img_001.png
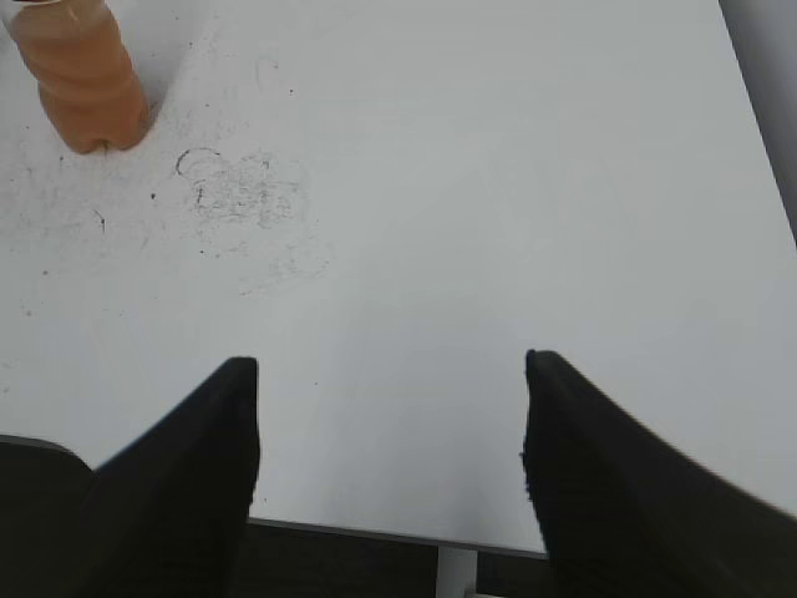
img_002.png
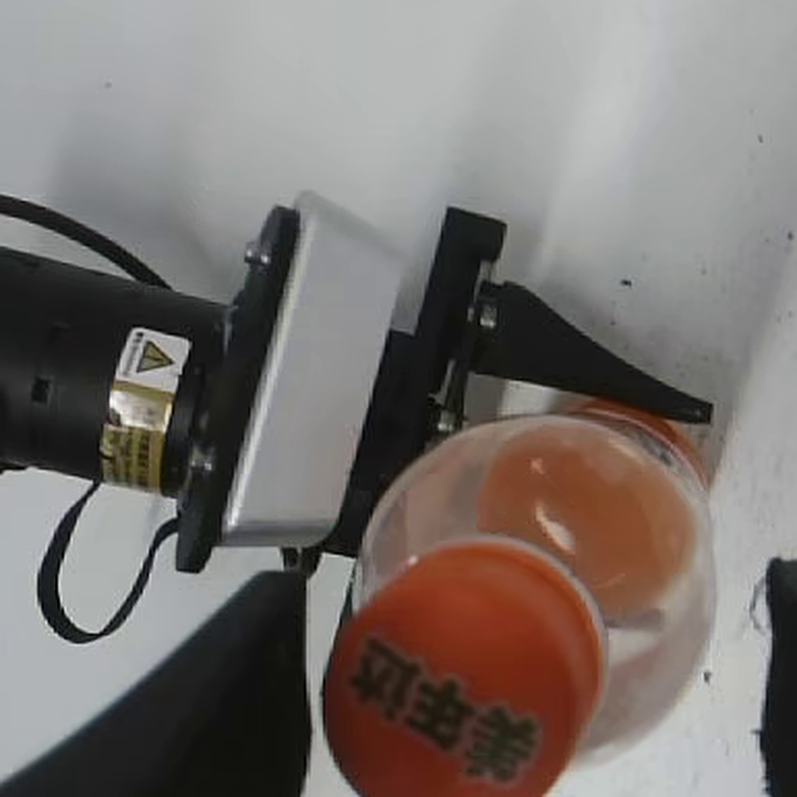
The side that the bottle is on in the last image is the right.
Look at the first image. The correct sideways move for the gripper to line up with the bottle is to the left.
